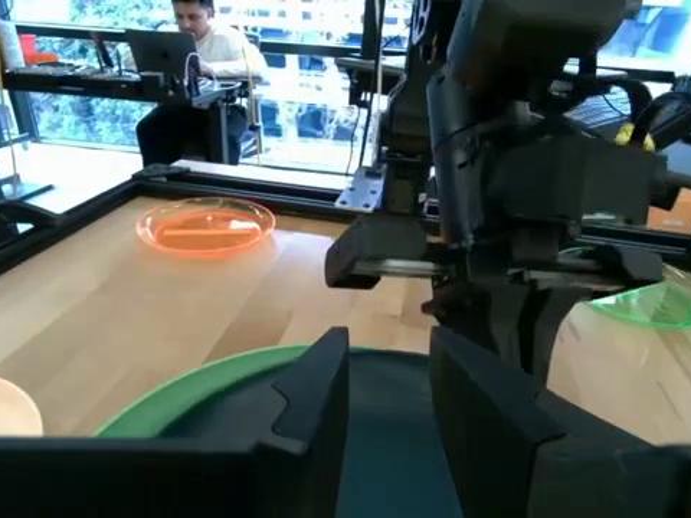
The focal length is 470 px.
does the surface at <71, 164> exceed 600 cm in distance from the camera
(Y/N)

N

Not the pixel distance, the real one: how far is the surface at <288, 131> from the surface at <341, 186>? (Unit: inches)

93.4 in

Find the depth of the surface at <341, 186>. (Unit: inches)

26.4 in

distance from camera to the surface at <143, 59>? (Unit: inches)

80.1 in

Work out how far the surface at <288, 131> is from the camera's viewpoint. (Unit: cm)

291.4 cm

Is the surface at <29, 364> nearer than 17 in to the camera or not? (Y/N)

Y

